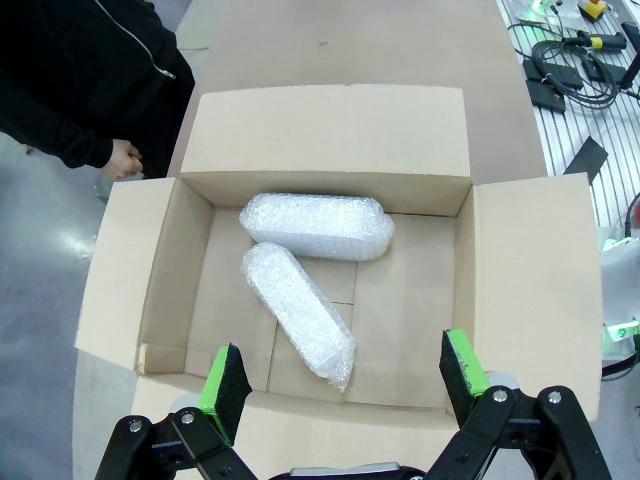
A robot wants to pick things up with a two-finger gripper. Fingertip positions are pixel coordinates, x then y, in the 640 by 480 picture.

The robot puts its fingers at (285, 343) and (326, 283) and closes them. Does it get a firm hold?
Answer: Yes

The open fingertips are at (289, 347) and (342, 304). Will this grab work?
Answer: Yes

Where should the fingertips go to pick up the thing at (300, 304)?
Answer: [[280, 333], [334, 291]]

